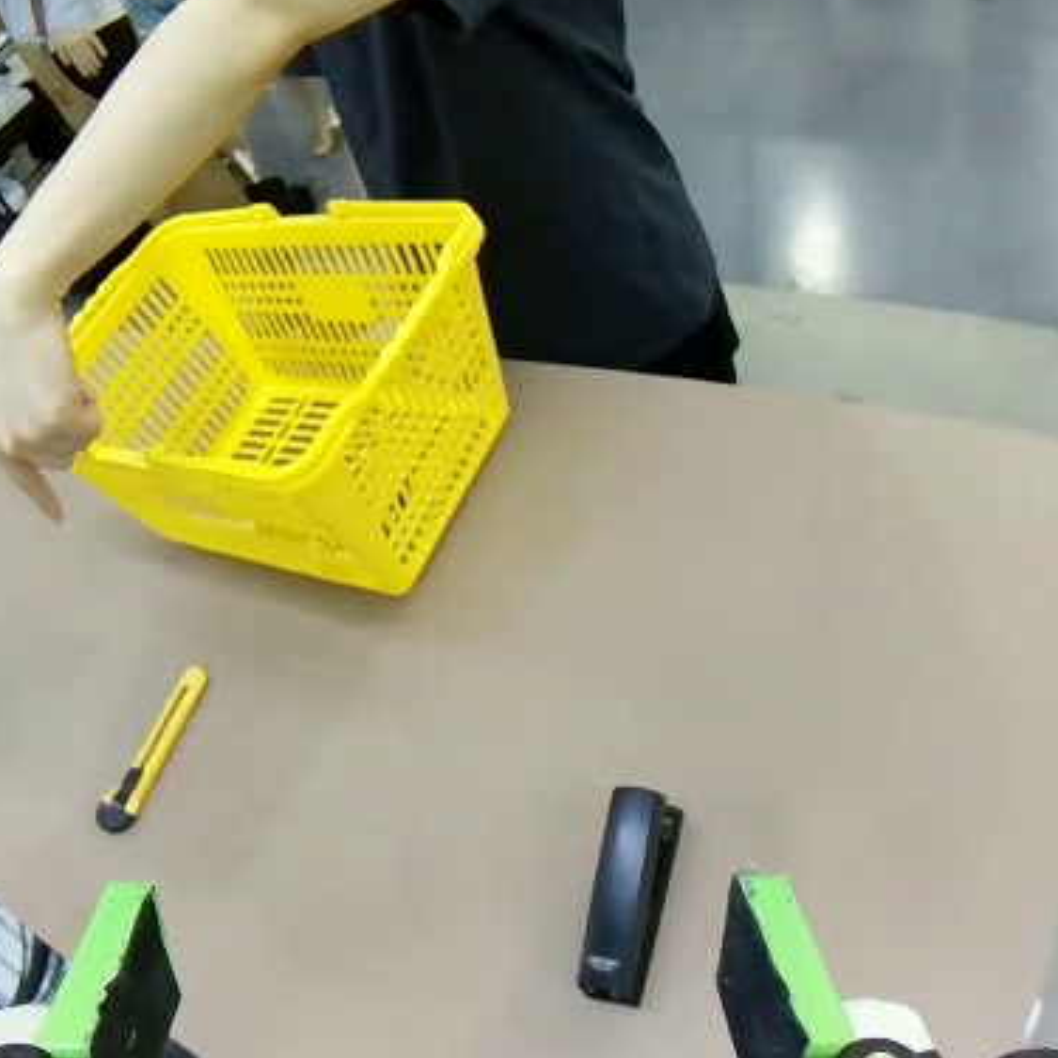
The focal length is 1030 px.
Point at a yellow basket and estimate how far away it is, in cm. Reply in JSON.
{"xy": [294, 399], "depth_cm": 93.3}
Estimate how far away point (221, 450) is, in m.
0.93
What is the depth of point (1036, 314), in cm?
178.4
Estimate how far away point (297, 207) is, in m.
2.93
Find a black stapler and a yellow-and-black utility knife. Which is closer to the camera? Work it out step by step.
Black stapler: at (624, 895), depth: about 52.4 cm
Yellow-and-black utility knife: at (150, 746), depth: about 76.4 cm
Compare the depths: 52.4 < 76.4
Answer: black stapler
